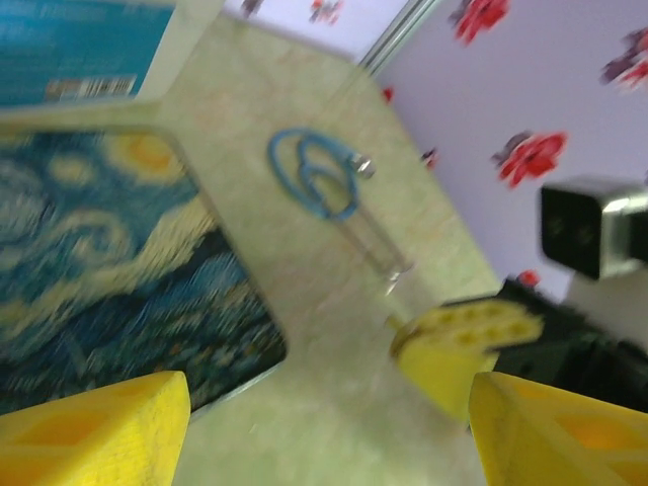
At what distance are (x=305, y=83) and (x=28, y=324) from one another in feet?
1.779

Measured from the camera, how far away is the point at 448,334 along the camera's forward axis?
0.176m

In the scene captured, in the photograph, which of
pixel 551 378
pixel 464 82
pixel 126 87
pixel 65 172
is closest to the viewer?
pixel 551 378

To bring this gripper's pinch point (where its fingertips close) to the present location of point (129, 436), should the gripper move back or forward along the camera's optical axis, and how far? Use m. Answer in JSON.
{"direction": "back", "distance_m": 0.027}

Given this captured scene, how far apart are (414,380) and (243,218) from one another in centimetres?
26.3

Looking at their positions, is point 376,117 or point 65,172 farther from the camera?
point 376,117

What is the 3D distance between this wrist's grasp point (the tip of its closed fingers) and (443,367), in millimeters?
89

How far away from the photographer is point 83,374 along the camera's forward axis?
17.0cm

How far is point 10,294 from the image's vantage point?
16.9cm

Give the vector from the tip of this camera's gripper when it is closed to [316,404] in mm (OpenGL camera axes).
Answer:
(-7, -105, -236)

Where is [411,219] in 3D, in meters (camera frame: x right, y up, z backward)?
(0.130, 0.035, -0.594)

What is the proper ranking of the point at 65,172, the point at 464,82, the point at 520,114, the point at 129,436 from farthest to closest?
the point at 464,82, the point at 520,114, the point at 65,172, the point at 129,436

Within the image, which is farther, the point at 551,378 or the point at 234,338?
the point at 234,338

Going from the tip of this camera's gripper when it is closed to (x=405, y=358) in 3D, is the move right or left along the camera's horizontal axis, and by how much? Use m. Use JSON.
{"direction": "right", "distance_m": 0.035}

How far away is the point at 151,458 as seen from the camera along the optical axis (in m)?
0.076

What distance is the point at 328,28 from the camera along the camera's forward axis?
2.385 feet

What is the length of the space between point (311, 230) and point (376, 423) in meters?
0.206

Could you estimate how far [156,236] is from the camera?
225mm

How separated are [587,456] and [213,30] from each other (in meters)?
0.612

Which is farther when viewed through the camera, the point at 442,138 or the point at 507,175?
the point at 442,138

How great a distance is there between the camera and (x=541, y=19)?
641mm

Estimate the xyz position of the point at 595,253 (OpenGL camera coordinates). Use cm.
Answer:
(12.0, -0.5, -17.4)

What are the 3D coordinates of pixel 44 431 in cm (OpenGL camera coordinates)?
(-4.9, -3.3, -6.8)

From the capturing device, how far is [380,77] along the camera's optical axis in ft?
2.812

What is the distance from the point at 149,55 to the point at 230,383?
0.280m

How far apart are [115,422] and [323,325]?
0.320m

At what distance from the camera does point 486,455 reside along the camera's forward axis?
8.6cm
